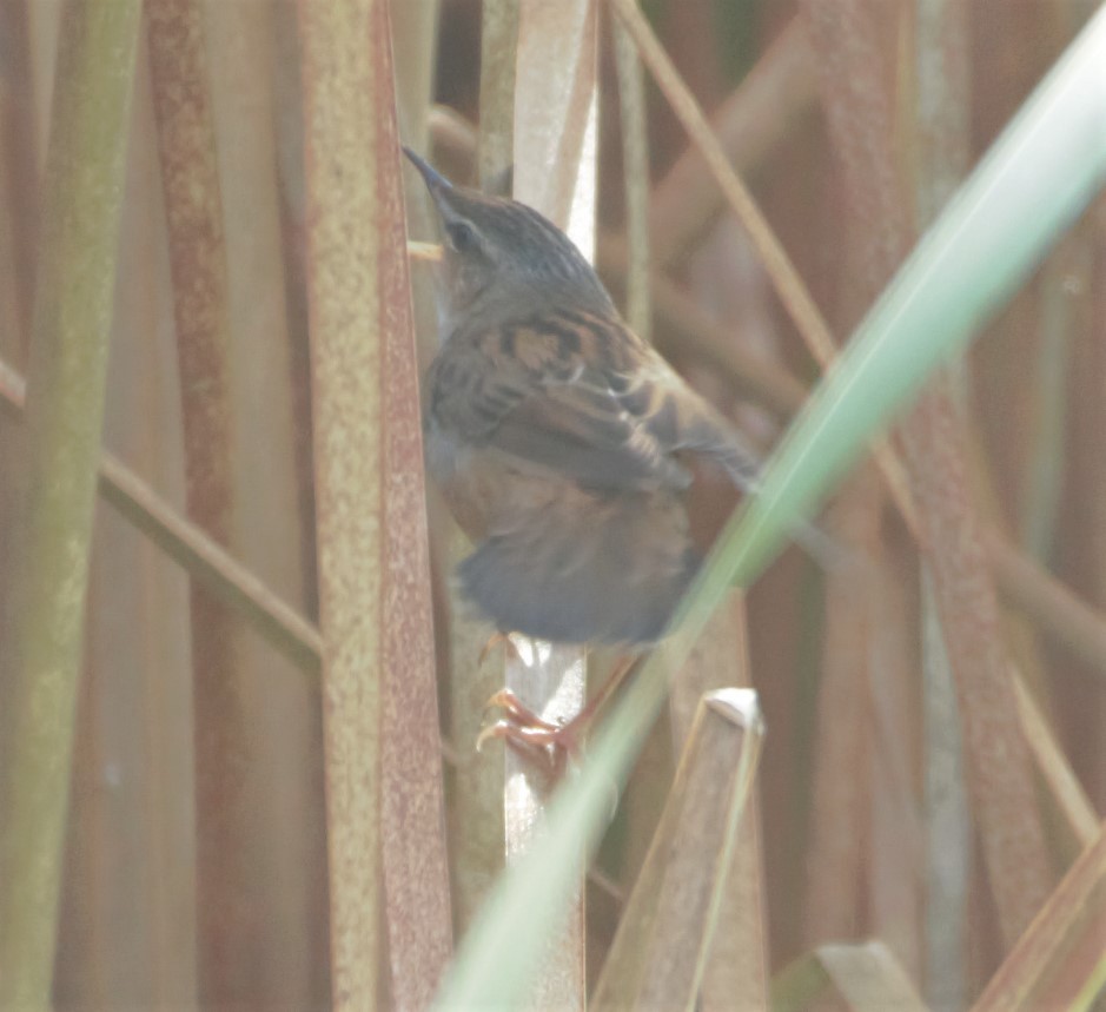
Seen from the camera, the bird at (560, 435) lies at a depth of 32 cm.
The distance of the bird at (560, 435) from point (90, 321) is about 9 cm.
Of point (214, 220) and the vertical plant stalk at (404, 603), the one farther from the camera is point (214, 220).
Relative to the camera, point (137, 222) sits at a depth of 34 cm.
